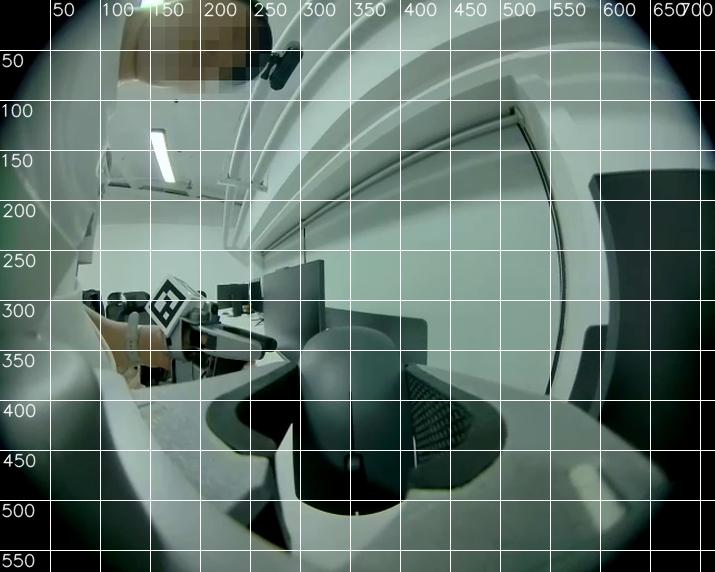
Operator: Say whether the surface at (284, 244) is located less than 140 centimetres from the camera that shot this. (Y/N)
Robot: N
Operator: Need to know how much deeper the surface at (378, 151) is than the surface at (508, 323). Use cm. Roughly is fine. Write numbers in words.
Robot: Twenty-five centimetres
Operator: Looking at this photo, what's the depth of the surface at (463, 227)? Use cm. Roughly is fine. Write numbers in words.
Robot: Sixty-three centimetres
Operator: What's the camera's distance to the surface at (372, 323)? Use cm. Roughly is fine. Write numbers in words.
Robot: Sixty-five centimetres
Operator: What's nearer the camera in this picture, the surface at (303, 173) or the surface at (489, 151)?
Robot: The surface at (489, 151)
